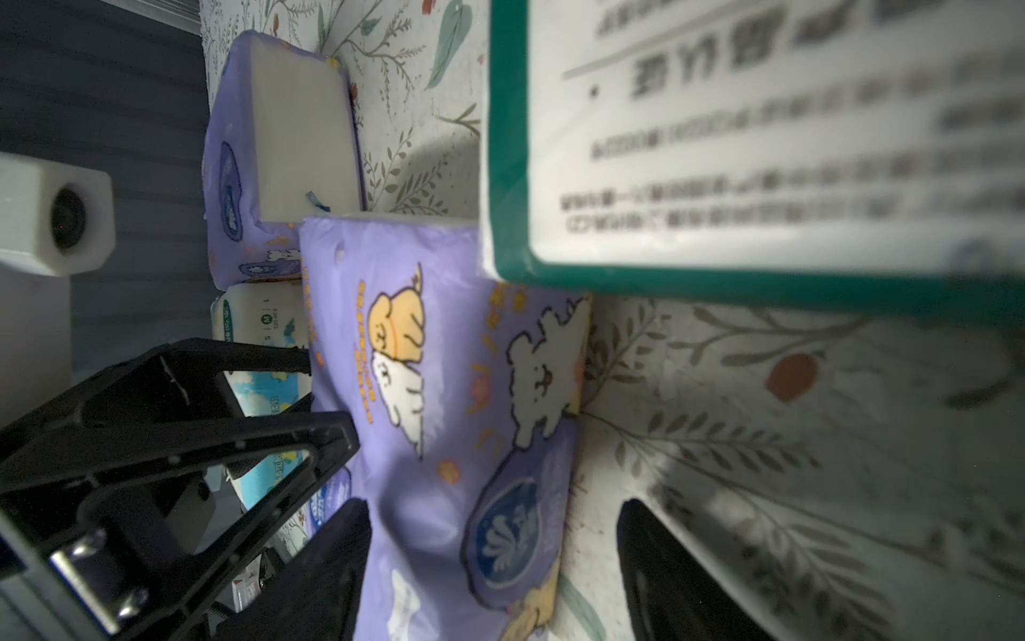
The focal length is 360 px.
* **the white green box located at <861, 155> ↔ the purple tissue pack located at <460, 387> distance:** 7 centimetres
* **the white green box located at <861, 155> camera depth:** 3 centimetres
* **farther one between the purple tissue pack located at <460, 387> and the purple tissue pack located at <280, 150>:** The purple tissue pack located at <280, 150>
